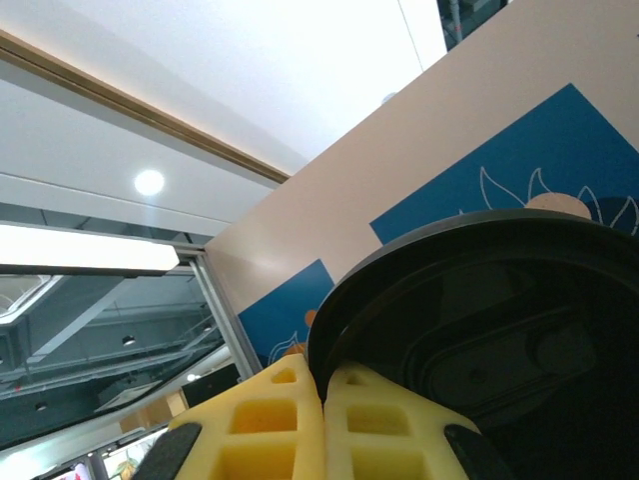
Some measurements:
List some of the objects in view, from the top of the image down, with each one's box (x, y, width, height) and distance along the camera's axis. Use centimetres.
blue wall picture: [370, 85, 269, 159]; 63.5 cm
round ceiling light: [134, 170, 31, 26]; 237.4 cm
linear ceiling light: [0, 225, 179, 50]; 54.2 cm
blue wall picture: [239, 260, 94, 106]; 83.0 cm

